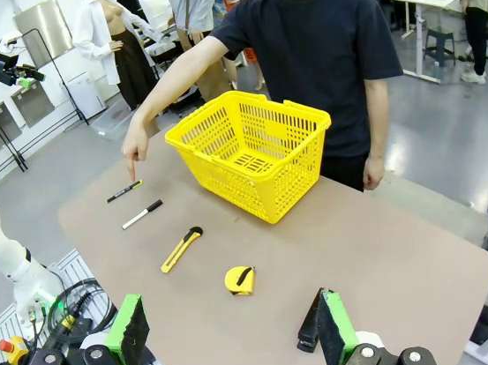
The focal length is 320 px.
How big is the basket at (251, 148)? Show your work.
Real size ≈ 37.1 cm
Edges: (195, 111), (317, 179)
Size in the image = sqrt((317 - 195)^2 + (179 - 111)^2) = 140 px
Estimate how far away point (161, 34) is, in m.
2.619
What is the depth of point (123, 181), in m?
1.052
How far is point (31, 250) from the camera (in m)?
2.353
